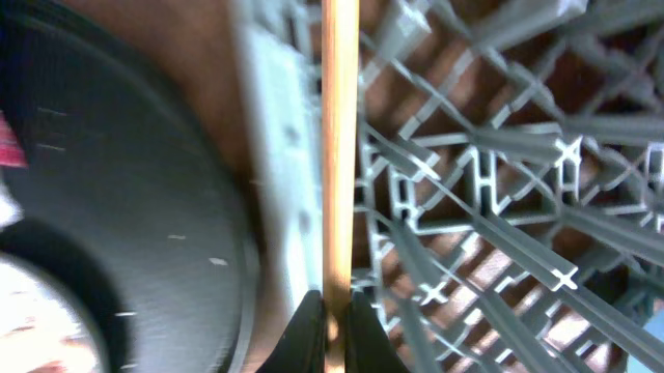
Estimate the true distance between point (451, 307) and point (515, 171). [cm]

As the crow flies, point (451, 307) to point (515, 171) is 10.2 cm.

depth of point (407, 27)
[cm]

The distance between the lens and point (407, 27) is 11.8 cm.

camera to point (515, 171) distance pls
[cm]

Along the camera's viewing axis, point (515, 171) is 20.4 cm out.

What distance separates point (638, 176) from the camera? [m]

The range from the camera to point (638, 176) is 0.205 m.

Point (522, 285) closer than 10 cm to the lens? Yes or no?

No

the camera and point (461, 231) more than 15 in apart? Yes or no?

No

